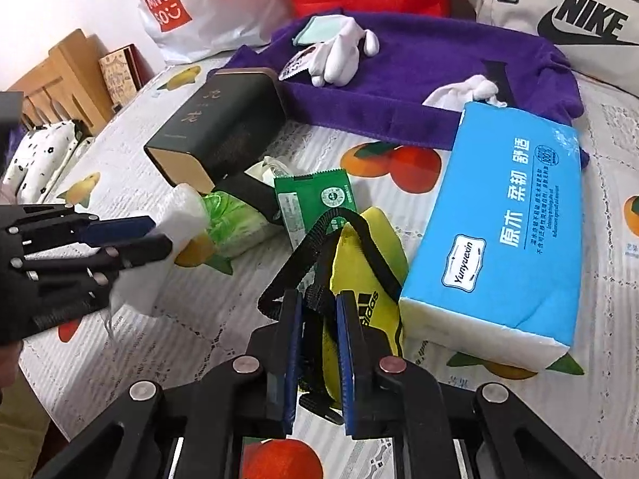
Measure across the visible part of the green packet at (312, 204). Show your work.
Real size ≈ 5.3 cm
Endpoints: (281, 213), (352, 194)
Size in pixels = √((352 - 281)² + (213 - 194)²) = 73 px
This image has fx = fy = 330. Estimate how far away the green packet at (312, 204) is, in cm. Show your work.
Distance = focal length · real size / size in pixels = 330 · 5.3 / 73 = 24.0 cm
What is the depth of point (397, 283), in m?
0.156
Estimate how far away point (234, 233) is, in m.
0.234
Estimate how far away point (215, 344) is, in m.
0.202
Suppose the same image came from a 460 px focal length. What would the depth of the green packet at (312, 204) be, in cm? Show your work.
Distance = focal length · real size / size in pixels = 460 · 5.3 / 73 = 33.4 cm
